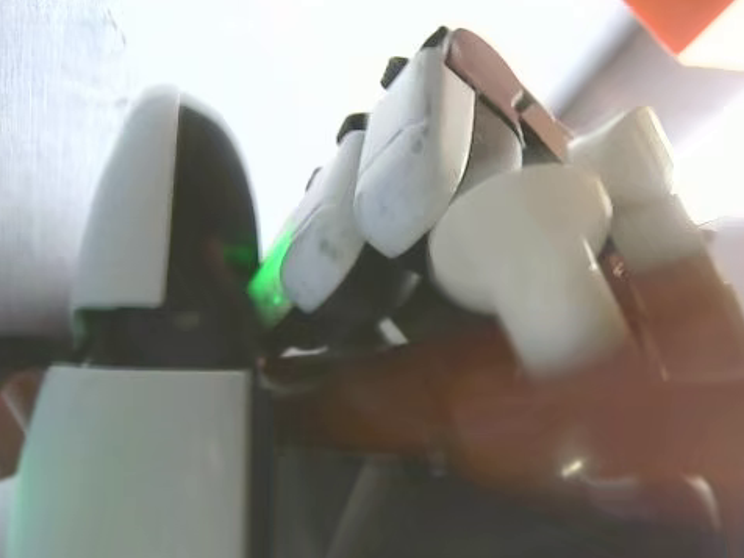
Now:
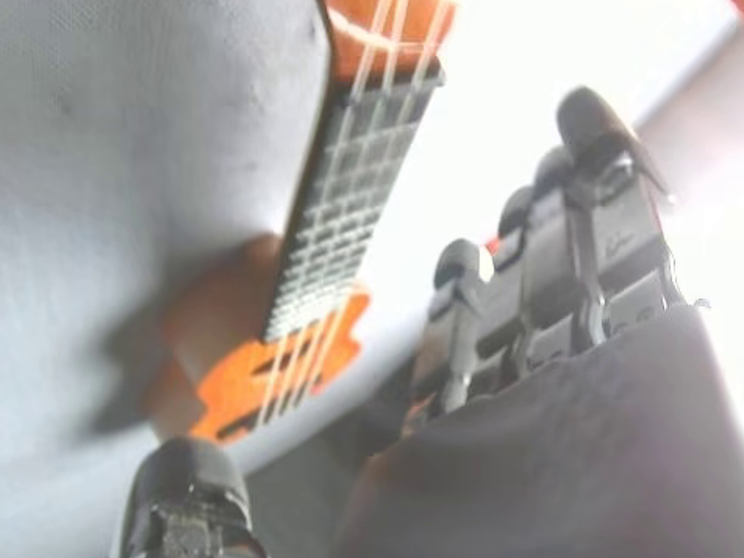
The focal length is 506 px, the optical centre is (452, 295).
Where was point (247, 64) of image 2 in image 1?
out of view
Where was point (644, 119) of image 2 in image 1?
[567, 99]
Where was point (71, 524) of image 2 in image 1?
out of view
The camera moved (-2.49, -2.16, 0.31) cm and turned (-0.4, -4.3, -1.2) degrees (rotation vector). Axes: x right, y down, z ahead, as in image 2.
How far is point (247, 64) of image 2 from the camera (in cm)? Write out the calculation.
Same point in image 1: out of view, so can't triangulate
Estimated depth ≈ 13.0 cm
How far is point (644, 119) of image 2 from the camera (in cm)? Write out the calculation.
Same point in image 1: (567, 99)
Lens distortion: small
Without the rotation = (567, 99) rotated by (0.4, 4.3, 1.2) degrees = (612, 94)
Shift in x = 612 - 644 = -32 px
Pixels from centre = 612 - 452 = 160 px
Depth = (focal length × move right - pixels from centre × move ahead) / shift = (506 × (-2.49) - 160 × 0.31) / (-32) = (-1259.94 - 49.6) / (-32) = -1309.54 / (-32) = 40.9 cm
